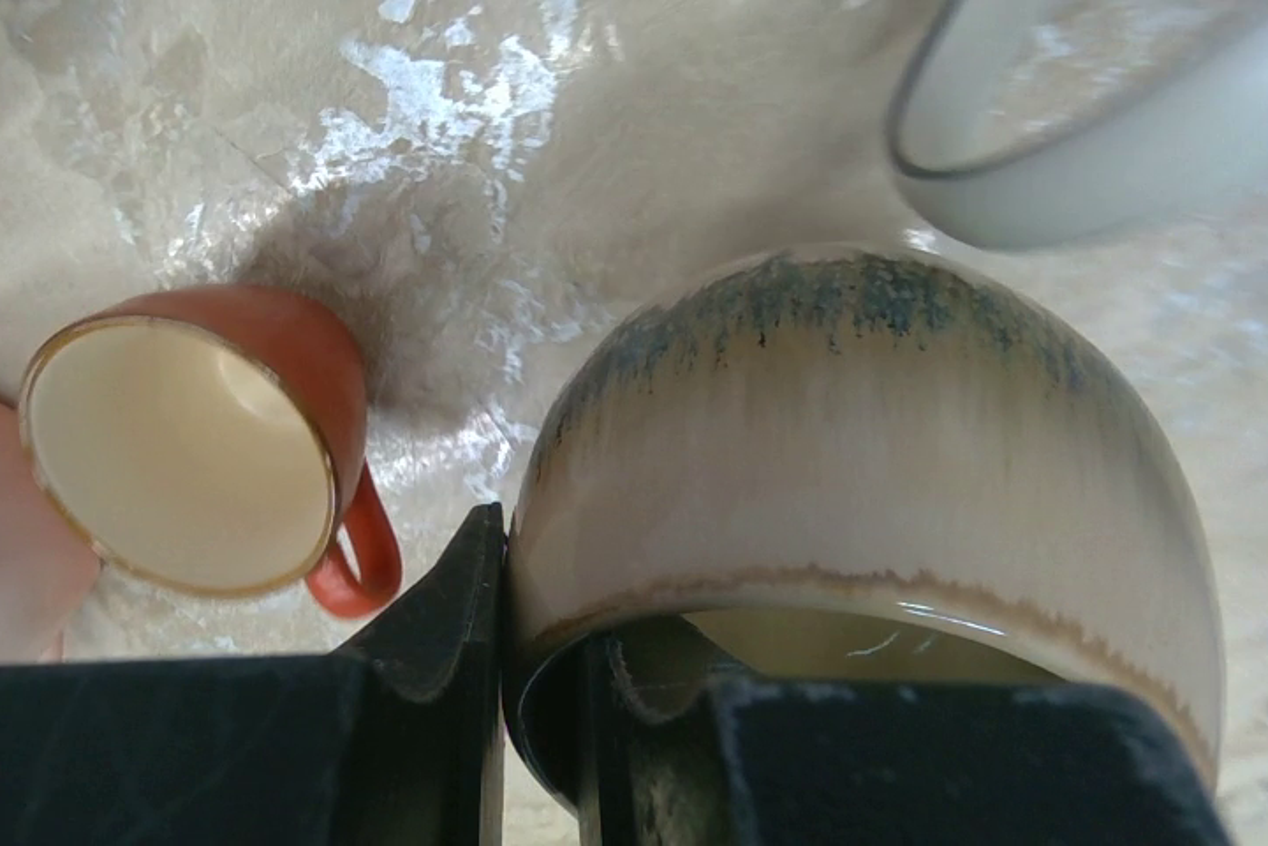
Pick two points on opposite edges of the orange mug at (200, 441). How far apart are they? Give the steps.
Physical size ≈ 6.4 cm
Endpoints: (171, 291), (230, 594)
Apparent size = √((230 − 171)² + (594 − 291)²) = 309 px
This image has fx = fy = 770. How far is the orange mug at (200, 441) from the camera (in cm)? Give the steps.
Depth = focal length × physical size / apparent size = 770 × 6.4 / 309 = 15.9 cm
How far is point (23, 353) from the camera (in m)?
0.203
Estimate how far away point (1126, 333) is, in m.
0.171
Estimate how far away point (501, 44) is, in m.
0.155
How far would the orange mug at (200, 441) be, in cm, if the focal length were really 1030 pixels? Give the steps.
Depth = focal length × physical size / apparent size = 1030 × 6.4 / 309 = 21.3 cm
